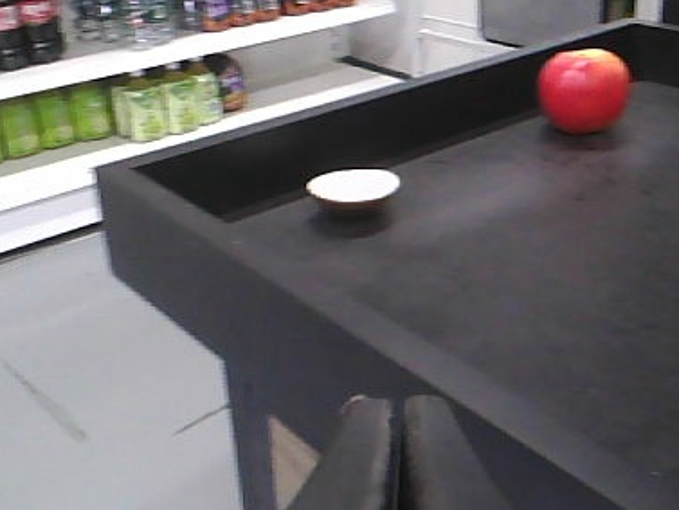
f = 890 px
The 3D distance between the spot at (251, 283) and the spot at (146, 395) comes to 51.5 in.
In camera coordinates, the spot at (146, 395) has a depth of 71.6 in.
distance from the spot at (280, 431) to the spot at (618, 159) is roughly 17.0 in
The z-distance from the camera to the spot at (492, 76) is 39.0 in.
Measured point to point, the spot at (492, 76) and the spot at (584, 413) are 21.6 in apart.
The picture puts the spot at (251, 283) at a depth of 22.8 in.
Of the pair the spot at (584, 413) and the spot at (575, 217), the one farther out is the spot at (575, 217).
